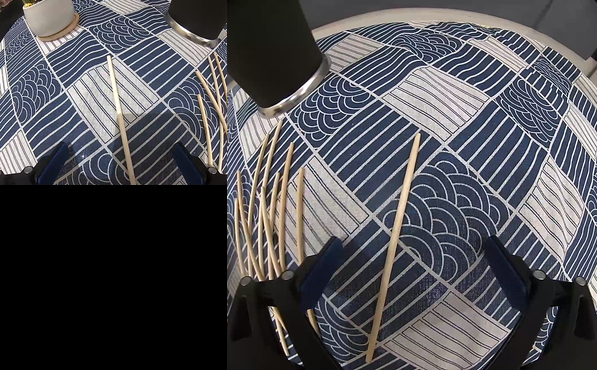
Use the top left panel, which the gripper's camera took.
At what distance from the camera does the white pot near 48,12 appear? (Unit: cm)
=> 13.3 cm or so.
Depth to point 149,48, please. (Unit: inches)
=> It's 6.2 in away.
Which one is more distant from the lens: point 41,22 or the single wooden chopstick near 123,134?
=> My answer is point 41,22.
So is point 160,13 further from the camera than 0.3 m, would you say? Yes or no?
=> no
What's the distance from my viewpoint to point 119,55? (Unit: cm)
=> Estimated at 15.4 cm.
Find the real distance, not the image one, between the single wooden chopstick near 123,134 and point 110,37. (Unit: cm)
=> That's roughly 13.1 cm.
